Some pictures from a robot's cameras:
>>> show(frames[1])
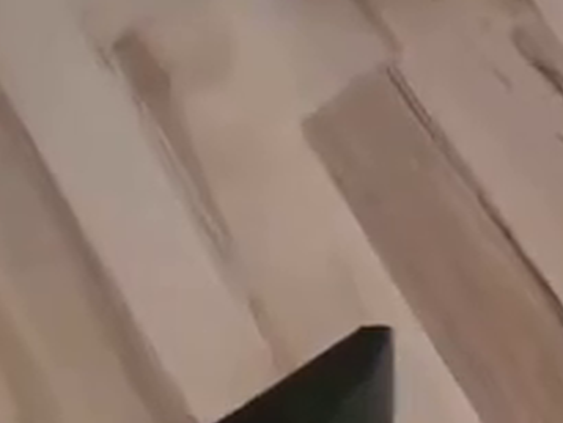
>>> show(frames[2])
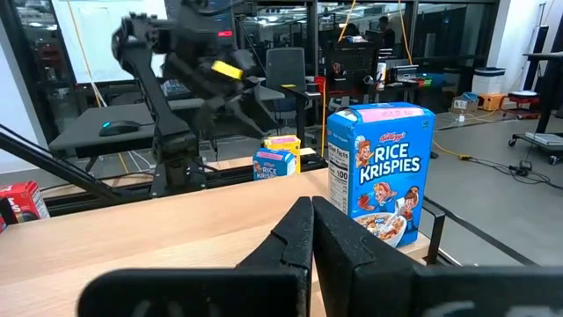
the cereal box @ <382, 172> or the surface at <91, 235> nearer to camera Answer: cereal box @ <382, 172>
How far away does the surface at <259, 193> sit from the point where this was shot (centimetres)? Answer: 36.6
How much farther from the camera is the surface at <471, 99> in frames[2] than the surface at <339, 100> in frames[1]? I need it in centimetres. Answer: 433.4
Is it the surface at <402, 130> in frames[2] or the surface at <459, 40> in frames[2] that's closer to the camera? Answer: surface at <402, 130> in frames[2]
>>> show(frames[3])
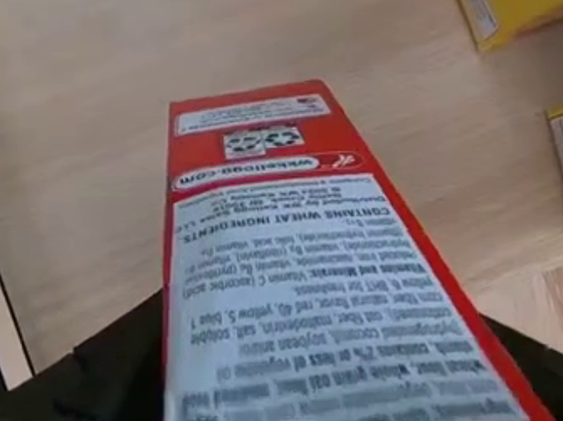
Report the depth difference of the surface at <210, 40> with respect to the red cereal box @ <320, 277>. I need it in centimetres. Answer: 11.5
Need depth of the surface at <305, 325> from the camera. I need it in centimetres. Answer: 7.0
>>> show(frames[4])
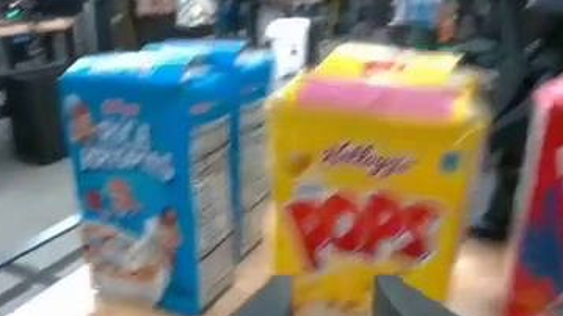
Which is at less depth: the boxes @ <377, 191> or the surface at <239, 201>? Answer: boxes @ <377, 191>
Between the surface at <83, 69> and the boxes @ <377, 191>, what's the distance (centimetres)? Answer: 15.6
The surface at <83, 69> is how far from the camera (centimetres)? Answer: 25.4
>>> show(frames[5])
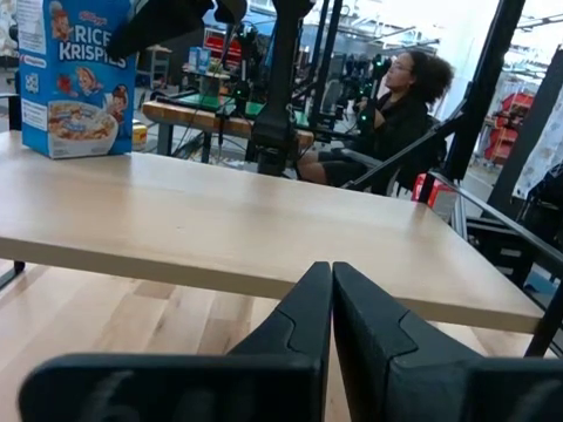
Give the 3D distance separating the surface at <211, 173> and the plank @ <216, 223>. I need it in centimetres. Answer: 11.1
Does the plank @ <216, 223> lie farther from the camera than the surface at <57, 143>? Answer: no
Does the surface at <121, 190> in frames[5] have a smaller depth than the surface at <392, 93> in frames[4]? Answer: no
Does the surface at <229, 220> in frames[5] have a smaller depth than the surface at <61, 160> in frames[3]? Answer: no
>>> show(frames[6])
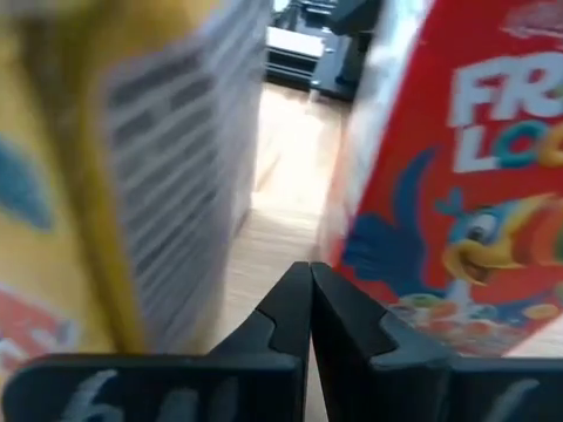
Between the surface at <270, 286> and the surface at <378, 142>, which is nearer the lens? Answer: surface at <378, 142>
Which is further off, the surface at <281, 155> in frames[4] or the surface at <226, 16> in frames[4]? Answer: surface at <226, 16> in frames[4]
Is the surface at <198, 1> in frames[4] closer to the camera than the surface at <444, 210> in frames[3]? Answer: no
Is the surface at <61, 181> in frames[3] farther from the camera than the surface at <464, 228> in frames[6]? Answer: yes
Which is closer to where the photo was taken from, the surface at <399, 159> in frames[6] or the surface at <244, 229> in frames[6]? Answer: surface at <399, 159> in frames[6]
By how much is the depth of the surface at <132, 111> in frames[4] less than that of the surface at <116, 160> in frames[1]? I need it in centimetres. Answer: 9.8
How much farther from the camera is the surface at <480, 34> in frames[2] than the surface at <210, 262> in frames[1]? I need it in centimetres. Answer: 414.0
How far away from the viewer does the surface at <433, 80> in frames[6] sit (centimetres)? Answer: 6.6
